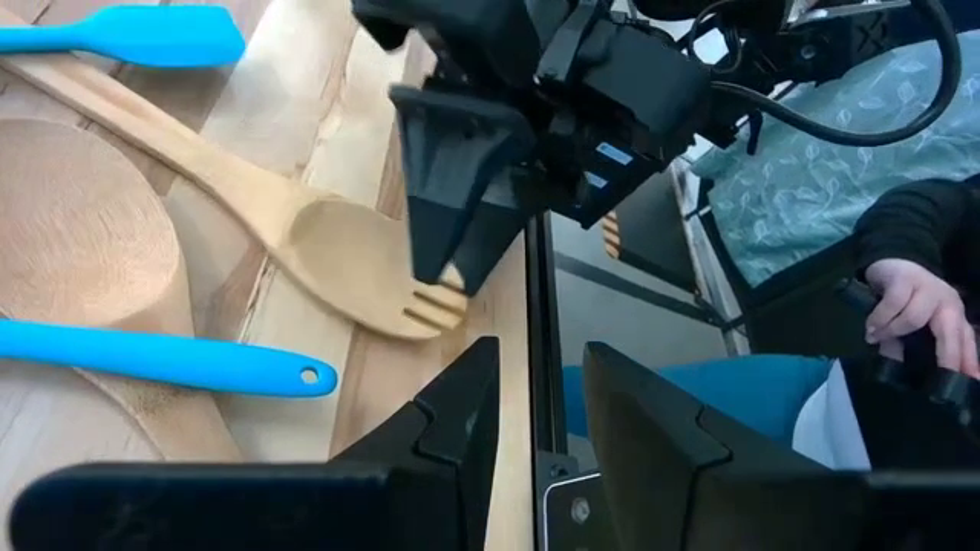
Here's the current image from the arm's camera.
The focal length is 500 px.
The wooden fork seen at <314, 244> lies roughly 0.160 m from the fingertips.
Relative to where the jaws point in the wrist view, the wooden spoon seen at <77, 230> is 0.011 m up.
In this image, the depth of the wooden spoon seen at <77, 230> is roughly 0.180 m.
